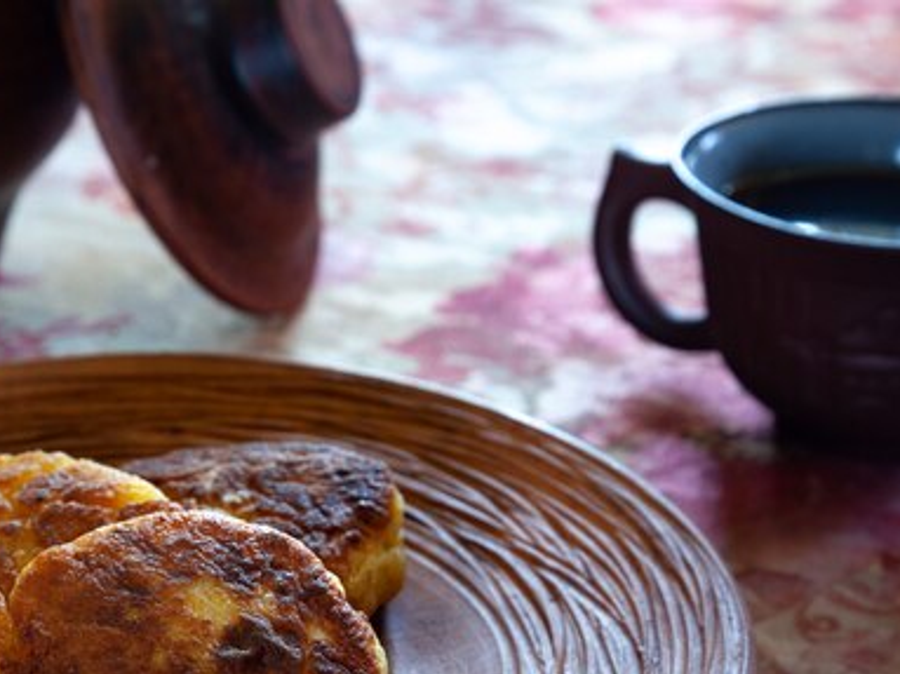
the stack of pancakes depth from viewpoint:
453mm.
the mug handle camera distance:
679mm.
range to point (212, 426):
578mm.
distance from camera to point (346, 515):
514mm.
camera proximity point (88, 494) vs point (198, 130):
Point (88, 494).
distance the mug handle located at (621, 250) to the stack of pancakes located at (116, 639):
270mm.
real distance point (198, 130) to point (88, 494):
199mm.
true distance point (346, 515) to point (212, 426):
73mm.
